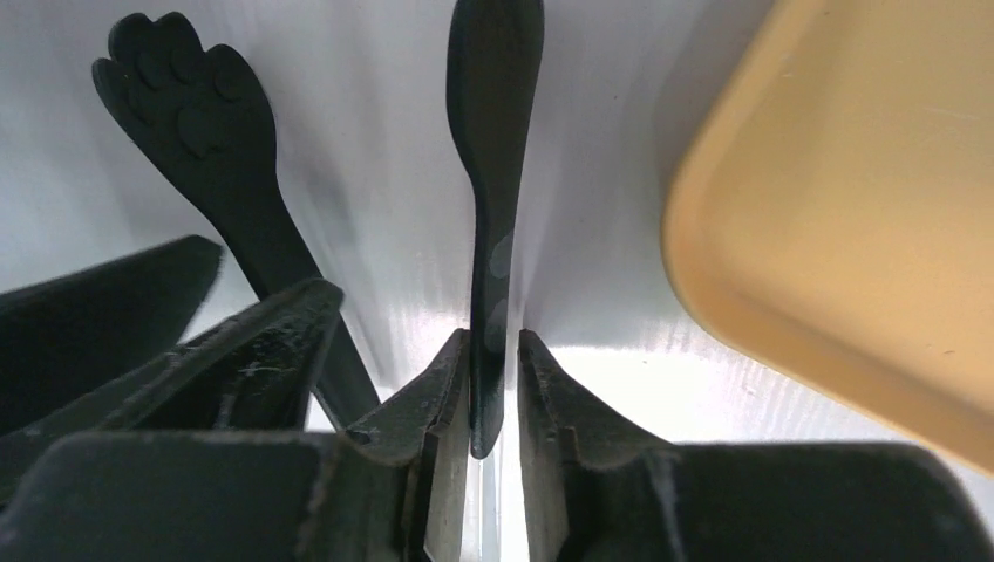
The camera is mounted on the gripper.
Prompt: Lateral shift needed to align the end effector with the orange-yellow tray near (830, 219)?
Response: right by 0.078 m

